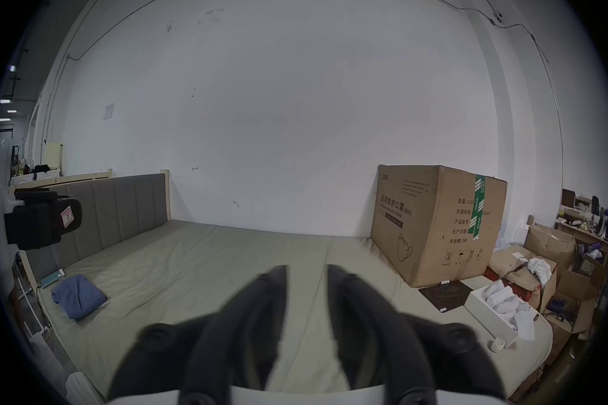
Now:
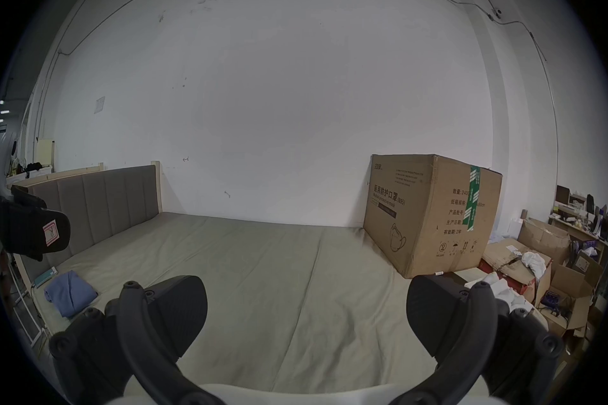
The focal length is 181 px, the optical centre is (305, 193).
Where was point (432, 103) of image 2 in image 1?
[437, 112]
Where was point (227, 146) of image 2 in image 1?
[237, 156]
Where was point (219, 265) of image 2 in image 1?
[229, 273]
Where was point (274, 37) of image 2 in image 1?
[282, 49]
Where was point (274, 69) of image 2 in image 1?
[282, 81]
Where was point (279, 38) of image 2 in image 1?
[287, 50]
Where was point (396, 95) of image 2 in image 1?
[402, 105]
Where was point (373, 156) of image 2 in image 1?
[379, 167]
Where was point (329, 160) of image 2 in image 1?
[337, 171]
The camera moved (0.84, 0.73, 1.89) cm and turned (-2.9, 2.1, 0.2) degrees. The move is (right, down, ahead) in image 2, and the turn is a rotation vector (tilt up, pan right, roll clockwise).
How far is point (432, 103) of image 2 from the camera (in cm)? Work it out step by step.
Same point in image 1: (437, 112)
Lens distortion: too large to triangulate
Depth ≈ 101.1 cm
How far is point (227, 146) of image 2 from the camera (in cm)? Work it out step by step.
Same point in image 1: (237, 156)
Lens distortion: too large to triangulate
Depth ≈ 105.9 cm
